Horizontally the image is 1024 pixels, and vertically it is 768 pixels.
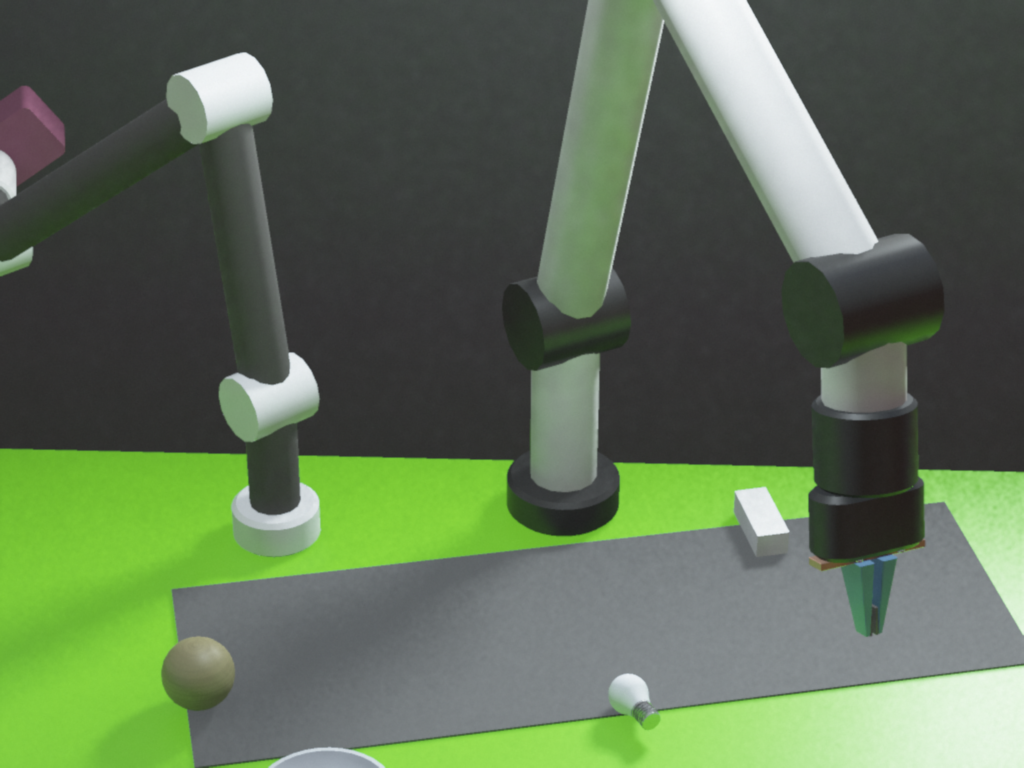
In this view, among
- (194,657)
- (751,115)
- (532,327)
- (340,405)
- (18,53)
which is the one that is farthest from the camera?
(340,405)

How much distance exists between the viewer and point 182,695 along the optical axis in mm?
1883

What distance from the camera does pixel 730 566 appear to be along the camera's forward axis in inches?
81.55

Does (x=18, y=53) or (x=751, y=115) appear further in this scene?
(x=18, y=53)

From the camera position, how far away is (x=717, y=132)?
2328 millimetres

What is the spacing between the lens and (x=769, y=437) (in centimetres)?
251.0

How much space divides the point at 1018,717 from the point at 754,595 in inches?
9.61

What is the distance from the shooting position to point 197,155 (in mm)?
2361

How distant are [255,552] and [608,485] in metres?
0.305

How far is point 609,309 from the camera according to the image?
2.019m

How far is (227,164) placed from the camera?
192.9 cm

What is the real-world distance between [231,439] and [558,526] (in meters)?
0.548

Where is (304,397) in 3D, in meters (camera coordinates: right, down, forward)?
(-0.170, 0.011, 2.025)

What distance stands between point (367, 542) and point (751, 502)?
32.9 centimetres

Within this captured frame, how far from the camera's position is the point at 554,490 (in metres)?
2.106

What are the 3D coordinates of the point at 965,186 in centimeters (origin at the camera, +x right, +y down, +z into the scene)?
(43.1, -18.8, 234.9)
